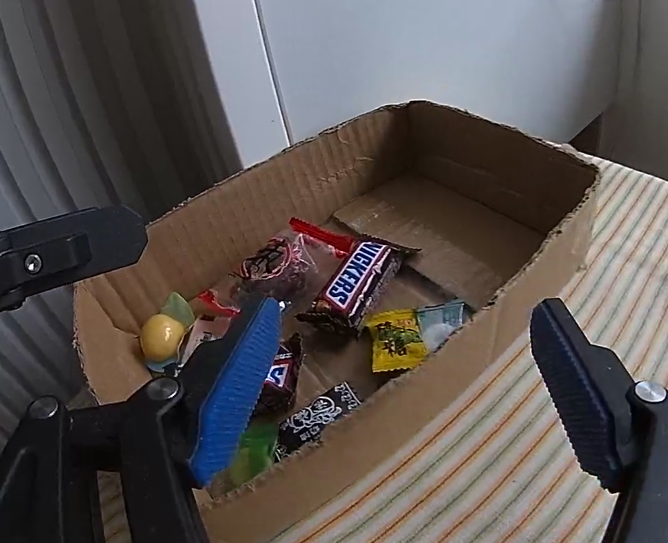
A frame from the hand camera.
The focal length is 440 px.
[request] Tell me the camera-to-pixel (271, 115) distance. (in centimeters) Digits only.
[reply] 26.2
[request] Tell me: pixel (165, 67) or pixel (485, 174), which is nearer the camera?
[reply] pixel (485, 174)
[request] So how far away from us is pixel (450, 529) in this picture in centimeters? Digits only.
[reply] 15.3
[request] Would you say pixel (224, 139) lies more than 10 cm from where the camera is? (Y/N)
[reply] Y.
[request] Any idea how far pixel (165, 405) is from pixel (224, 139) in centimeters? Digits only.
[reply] 21.5
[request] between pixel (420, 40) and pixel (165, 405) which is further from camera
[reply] pixel (420, 40)
